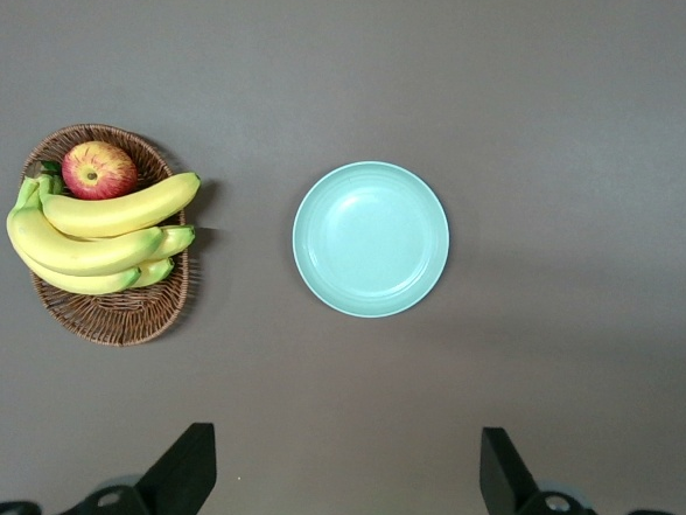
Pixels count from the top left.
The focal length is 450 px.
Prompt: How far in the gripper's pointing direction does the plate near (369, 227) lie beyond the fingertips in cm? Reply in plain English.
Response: Roughly 43.8cm ahead of the tips.

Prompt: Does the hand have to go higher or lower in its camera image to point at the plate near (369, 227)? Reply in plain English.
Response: The answer is up.

